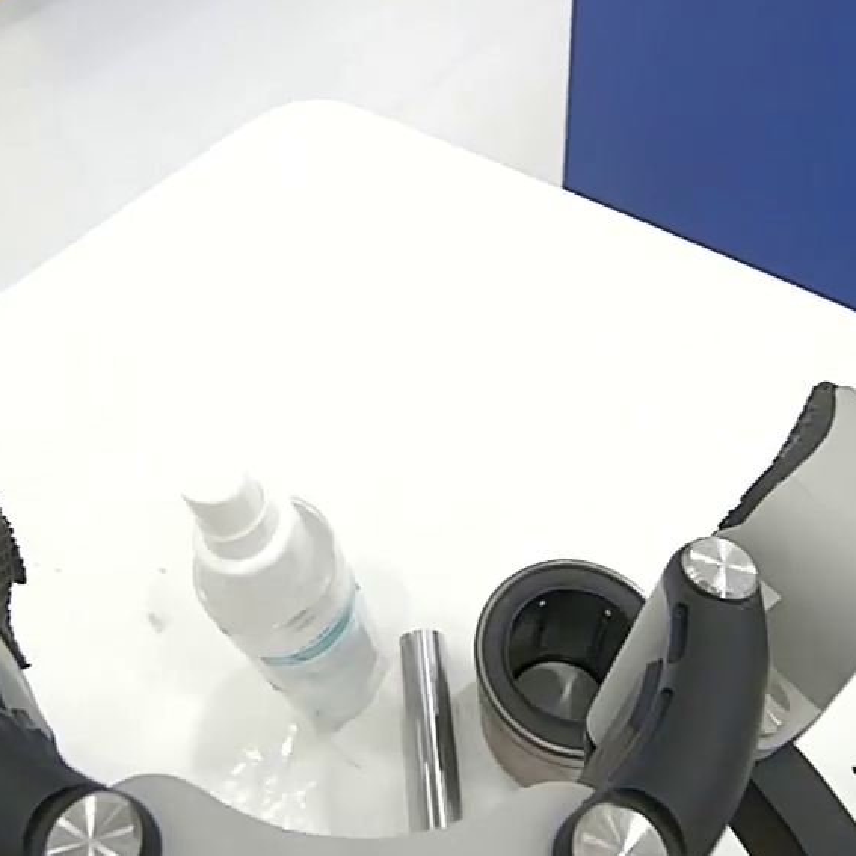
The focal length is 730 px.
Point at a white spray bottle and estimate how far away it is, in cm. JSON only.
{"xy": [283, 586], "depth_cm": 18.5}
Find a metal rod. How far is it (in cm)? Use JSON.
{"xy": [431, 732], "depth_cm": 24.7}
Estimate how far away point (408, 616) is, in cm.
28.3
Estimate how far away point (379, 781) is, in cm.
25.1
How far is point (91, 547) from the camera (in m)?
0.330
